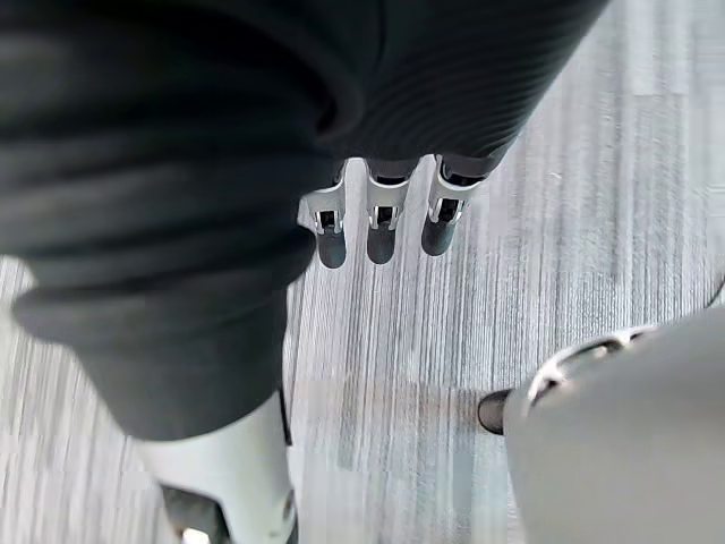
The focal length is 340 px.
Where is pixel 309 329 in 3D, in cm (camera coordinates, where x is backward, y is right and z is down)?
(-62.5, -8.0, 7.8)

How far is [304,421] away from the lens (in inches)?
24.14

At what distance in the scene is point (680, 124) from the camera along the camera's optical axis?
0.474 metres

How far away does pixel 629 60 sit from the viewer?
499 millimetres

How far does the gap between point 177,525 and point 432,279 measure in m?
0.528

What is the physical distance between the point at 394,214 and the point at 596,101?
540 mm

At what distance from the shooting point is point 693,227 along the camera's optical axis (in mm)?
462

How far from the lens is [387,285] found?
1.922 feet

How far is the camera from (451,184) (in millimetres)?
136

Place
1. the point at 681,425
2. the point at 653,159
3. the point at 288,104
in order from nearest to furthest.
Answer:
1. the point at 288,104
2. the point at 681,425
3. the point at 653,159

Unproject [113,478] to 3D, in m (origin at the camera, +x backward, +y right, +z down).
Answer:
(-0.750, -0.530, 0.425)

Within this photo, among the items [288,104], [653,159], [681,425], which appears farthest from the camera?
[653,159]

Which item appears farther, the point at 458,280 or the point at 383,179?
the point at 458,280

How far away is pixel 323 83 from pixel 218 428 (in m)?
0.060

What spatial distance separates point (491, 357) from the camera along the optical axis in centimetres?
52.7

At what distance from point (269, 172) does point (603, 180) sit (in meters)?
0.604

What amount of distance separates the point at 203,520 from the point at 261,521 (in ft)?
0.037

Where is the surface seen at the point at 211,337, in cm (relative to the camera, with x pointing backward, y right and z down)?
(-5.5, -2.3, 0.8)

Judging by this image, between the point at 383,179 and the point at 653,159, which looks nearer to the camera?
the point at 383,179

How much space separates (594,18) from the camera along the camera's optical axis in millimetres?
63

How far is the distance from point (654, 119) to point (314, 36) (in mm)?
656

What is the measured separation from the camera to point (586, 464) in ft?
0.496

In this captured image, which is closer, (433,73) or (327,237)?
(433,73)
